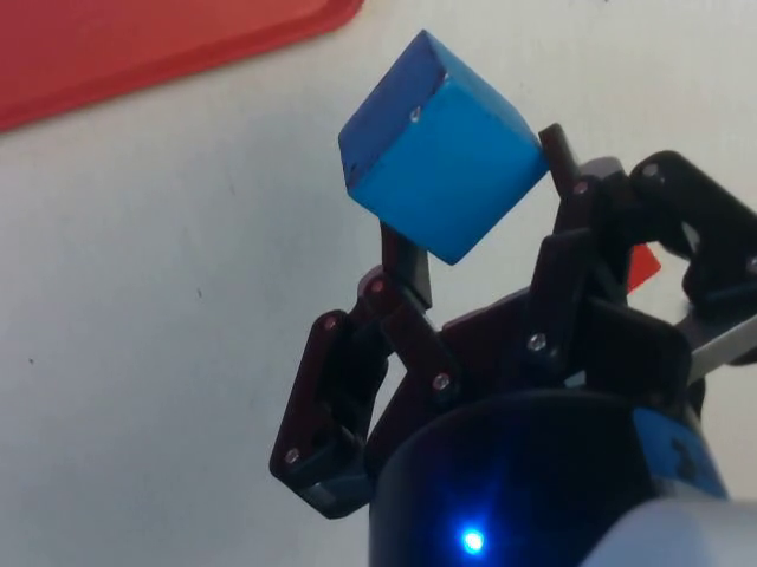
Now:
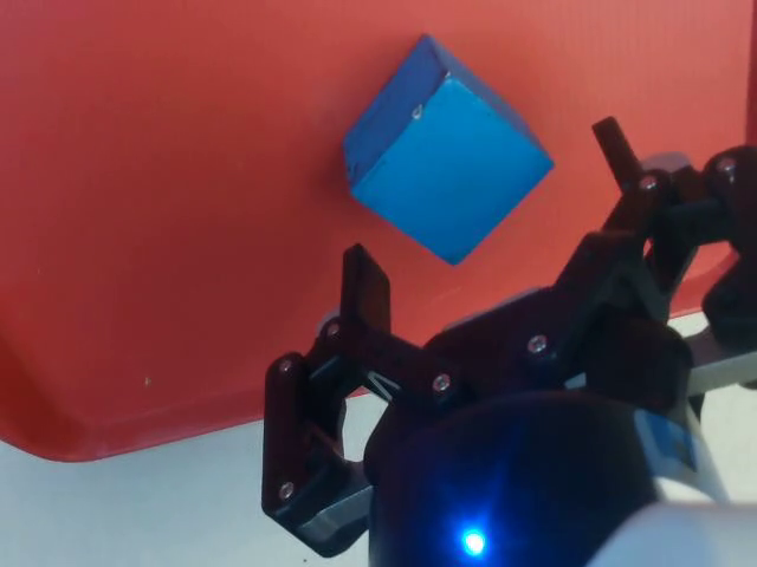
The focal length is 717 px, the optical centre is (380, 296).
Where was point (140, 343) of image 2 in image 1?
out of view
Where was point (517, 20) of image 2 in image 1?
out of view
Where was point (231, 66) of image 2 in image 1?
out of view
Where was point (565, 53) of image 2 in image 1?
out of view
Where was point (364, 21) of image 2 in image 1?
out of view
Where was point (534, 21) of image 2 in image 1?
out of view
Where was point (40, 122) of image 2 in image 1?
out of view
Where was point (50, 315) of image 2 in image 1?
out of view
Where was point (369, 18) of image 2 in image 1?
out of view
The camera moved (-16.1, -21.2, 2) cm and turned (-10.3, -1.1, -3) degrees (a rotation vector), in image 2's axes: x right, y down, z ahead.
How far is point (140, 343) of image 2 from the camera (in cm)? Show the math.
In image 1: out of view, so can't triangulate
Depth by eye: about 32.2 cm
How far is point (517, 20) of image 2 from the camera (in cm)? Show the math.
In image 1: out of view, so can't triangulate
Depth by eye: about 25.5 cm
